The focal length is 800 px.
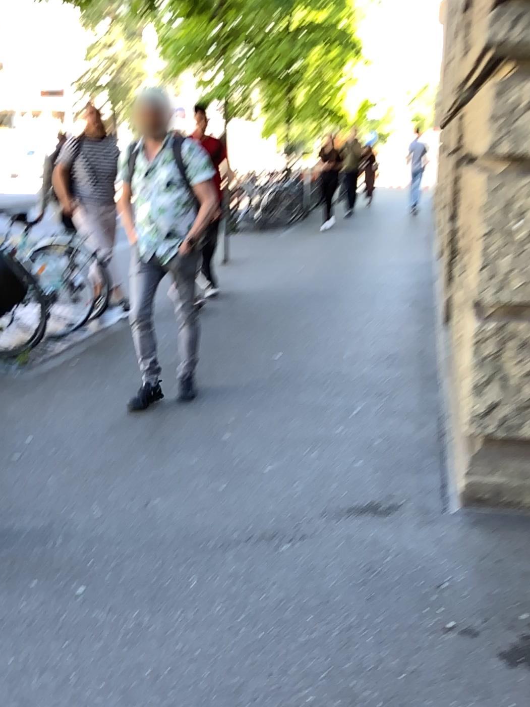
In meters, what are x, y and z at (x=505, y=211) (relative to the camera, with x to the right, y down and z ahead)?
(0.84, -0.50, 2.83)

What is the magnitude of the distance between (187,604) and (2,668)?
0.56 metres

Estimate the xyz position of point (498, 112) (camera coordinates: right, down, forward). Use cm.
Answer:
(78, -81, 274)

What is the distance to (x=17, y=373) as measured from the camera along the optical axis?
4.98m

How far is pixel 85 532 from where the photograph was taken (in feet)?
9.48

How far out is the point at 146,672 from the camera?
2121 mm

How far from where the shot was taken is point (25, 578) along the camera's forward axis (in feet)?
8.50

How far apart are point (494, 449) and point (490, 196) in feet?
3.16

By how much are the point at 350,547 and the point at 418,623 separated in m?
0.48

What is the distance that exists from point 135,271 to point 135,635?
95.2 inches

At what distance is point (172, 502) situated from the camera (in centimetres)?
313

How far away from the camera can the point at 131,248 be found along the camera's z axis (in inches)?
170

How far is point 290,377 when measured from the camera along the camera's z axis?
4.83 metres

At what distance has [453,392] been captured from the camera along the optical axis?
3.03 meters

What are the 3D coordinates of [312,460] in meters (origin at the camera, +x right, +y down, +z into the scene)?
(0.21, 0.48, 3.54)

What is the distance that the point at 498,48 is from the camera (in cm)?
269
